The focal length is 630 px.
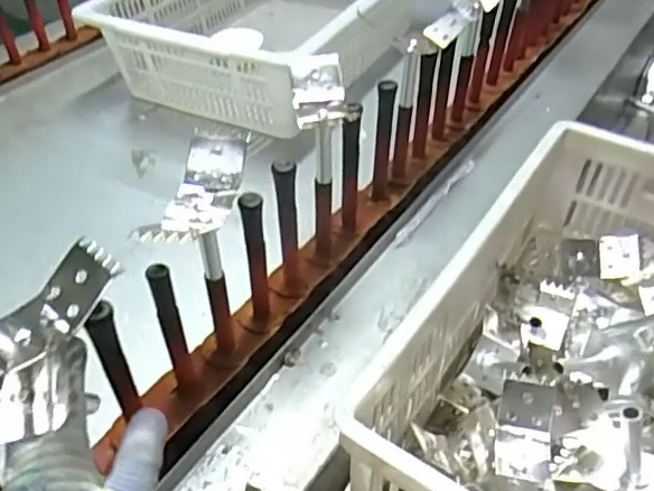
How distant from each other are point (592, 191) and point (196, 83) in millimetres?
511

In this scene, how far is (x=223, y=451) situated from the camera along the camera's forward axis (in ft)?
1.702

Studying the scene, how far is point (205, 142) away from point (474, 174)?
392mm

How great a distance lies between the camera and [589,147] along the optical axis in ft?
2.225

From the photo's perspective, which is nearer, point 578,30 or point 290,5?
point 578,30

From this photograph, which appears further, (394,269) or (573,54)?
(573,54)

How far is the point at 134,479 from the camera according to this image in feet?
1.134

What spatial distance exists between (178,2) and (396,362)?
2.401 ft

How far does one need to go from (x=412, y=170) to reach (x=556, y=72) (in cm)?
34.5

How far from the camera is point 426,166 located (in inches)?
29.52

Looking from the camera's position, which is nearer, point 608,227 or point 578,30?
point 608,227

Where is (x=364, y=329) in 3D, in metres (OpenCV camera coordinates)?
(0.036, 0.081, 0.613)

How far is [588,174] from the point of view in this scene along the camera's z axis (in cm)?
70.0

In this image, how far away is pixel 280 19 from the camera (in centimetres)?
107.7

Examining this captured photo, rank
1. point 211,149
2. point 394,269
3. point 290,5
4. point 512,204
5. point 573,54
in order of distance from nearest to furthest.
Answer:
point 211,149 → point 512,204 → point 394,269 → point 573,54 → point 290,5

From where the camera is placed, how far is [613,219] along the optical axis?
2.355 ft

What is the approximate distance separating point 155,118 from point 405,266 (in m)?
0.439

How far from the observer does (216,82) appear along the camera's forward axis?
0.813 metres

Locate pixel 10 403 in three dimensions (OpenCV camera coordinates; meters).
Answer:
(-0.183, 0.091, 0.366)

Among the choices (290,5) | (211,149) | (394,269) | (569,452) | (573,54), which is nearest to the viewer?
(211,149)

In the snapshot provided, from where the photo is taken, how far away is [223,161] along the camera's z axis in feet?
1.554

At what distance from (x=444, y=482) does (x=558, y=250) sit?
383 mm

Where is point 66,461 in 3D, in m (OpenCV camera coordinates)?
(-0.141, 0.116, 0.342)
